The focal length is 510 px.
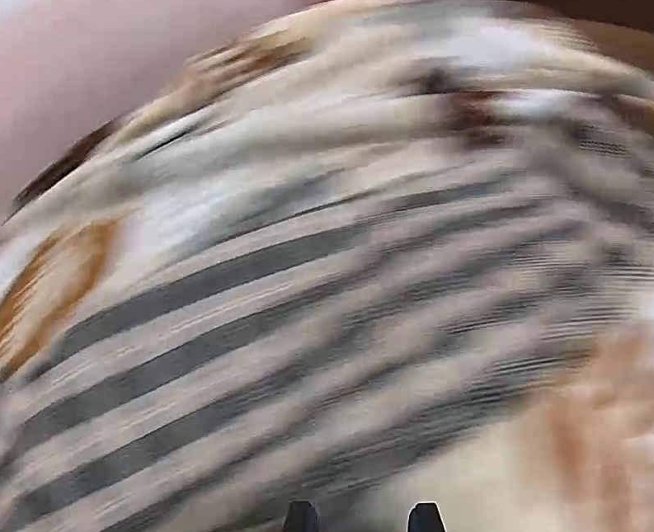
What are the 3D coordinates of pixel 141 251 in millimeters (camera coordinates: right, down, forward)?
(-107, -12, 282)

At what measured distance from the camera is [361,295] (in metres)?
0.201

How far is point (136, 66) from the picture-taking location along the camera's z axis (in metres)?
0.431

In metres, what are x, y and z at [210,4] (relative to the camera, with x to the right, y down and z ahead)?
(-0.112, -0.258, 0.435)

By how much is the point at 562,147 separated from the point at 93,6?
1.440ft

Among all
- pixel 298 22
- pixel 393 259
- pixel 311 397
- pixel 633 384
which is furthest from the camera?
pixel 298 22

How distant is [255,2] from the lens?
17.44 inches

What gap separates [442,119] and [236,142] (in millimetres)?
128

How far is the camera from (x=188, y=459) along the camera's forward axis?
0.563 ft

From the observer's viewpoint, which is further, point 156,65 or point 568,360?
point 156,65

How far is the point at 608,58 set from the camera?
28.5cm

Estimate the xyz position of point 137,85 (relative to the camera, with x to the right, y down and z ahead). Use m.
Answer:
(-0.177, -0.178, 0.436)

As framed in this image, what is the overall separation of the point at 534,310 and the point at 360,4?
0.370 metres

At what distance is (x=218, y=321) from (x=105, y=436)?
0.071 meters

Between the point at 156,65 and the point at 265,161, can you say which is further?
the point at 156,65

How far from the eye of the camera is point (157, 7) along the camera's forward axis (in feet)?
1.398

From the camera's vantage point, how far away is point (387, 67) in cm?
33.9

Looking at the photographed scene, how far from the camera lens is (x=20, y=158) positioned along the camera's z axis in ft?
1.390

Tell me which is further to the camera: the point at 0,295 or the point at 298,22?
the point at 298,22

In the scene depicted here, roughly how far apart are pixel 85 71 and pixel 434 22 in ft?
1.024

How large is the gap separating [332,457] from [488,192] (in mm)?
141

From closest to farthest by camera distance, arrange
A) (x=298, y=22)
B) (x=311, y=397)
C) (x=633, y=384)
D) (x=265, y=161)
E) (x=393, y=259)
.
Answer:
(x=633, y=384) → (x=311, y=397) → (x=393, y=259) → (x=265, y=161) → (x=298, y=22)

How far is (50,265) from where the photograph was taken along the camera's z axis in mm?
317
